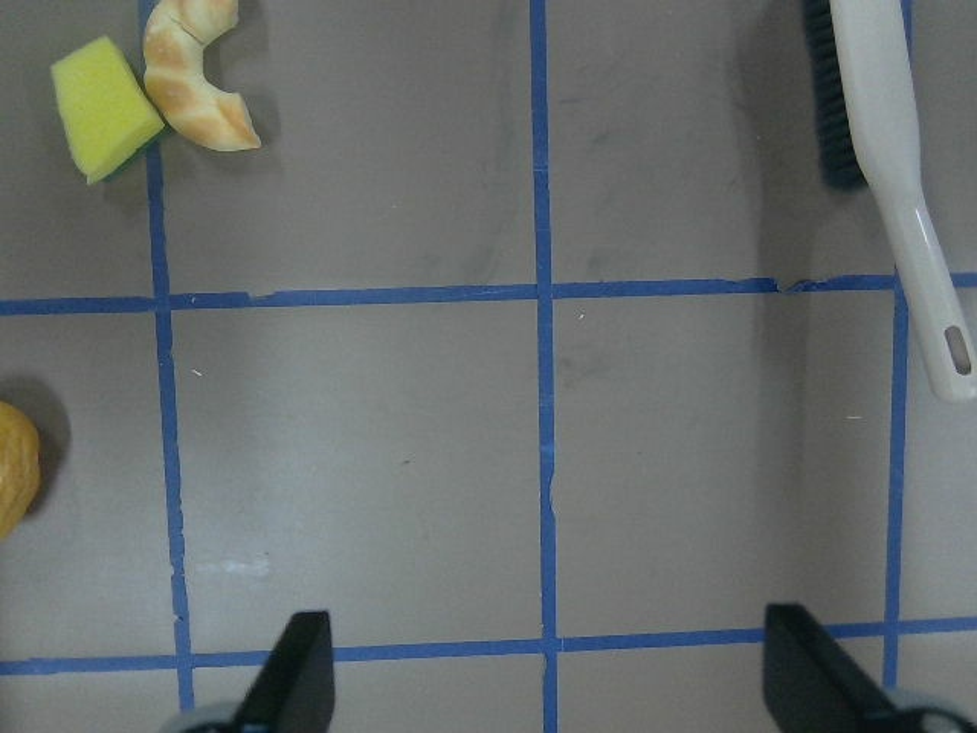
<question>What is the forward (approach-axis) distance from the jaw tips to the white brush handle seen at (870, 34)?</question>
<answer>0.267 m.</answer>
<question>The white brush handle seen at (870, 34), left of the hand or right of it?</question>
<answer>Right.</answer>
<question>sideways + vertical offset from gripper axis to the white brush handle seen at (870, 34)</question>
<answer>Right by 0.207 m and up by 0.227 m.</answer>
